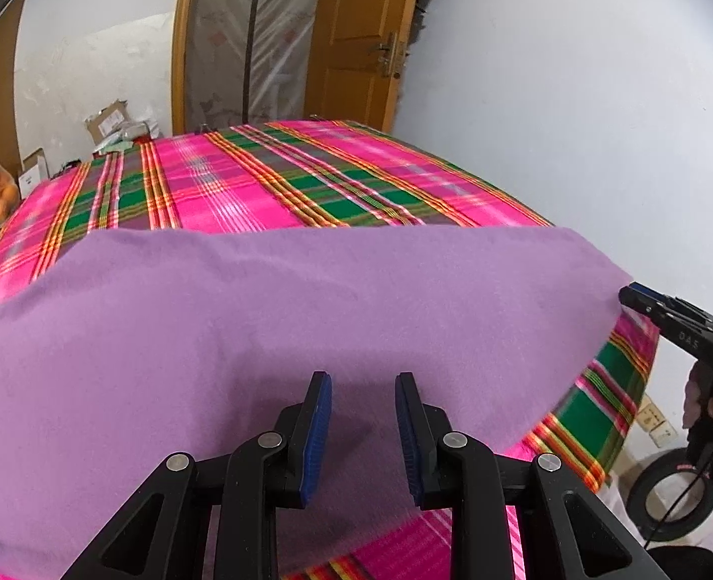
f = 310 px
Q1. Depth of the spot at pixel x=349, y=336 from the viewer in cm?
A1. 16.1

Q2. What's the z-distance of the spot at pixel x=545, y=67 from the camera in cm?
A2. 65.9

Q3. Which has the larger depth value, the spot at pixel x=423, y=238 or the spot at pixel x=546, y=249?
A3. spot at pixel x=546, y=249

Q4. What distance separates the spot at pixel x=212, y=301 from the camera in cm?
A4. 16.4

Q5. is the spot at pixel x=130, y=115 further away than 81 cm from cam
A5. Yes

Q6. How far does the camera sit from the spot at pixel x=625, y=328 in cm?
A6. 21.2

